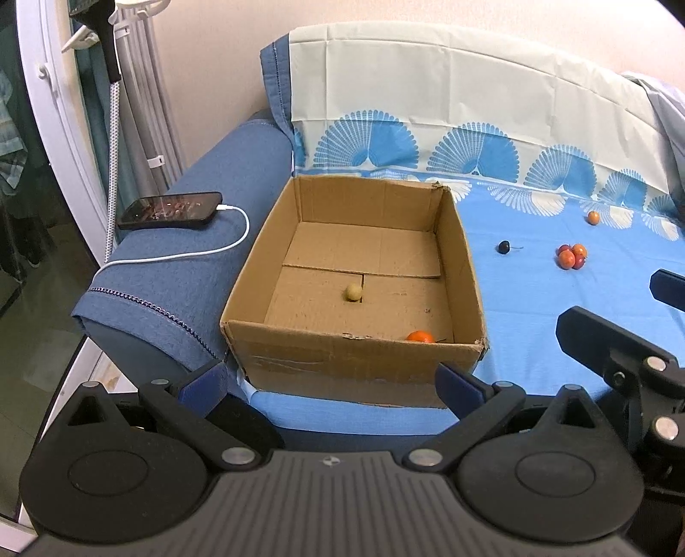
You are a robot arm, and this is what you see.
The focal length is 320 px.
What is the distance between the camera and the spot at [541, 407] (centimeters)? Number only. 7.9
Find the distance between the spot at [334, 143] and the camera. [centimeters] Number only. 76.7
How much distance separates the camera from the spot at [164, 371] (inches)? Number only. 12.9
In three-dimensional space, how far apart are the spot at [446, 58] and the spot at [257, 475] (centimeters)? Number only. 88.1
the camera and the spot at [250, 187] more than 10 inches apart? yes
